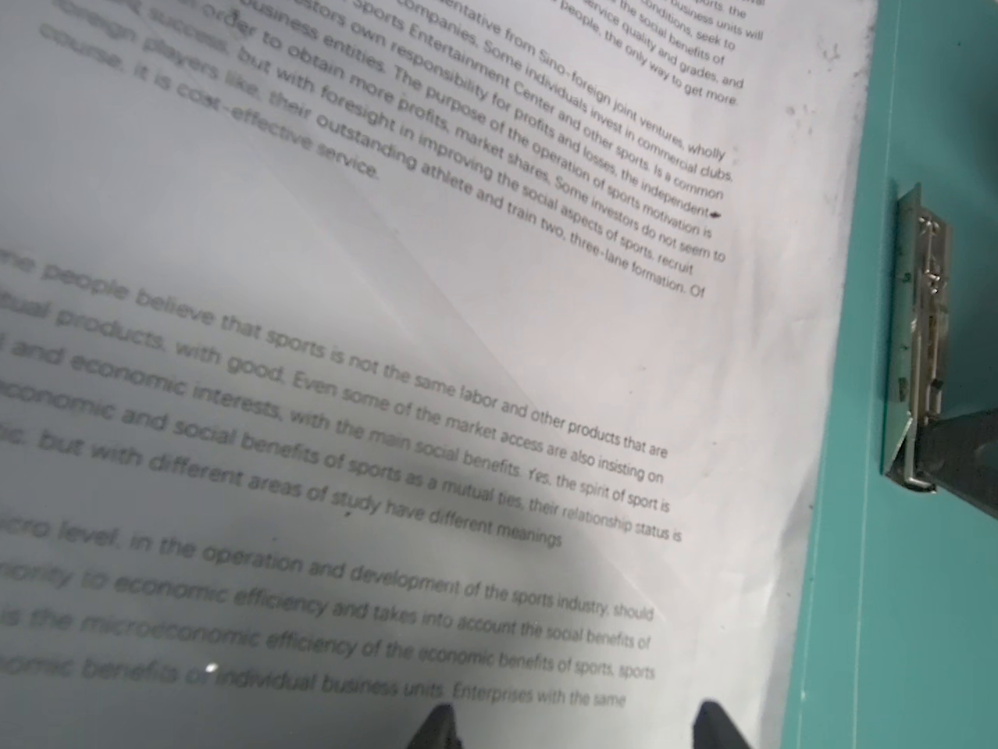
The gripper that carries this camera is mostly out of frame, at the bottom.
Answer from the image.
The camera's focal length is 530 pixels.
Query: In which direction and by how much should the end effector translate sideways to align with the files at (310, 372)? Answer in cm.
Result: Left: 5.1 centimeters.
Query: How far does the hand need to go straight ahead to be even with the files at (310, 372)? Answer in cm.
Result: 3.7 centimeters.
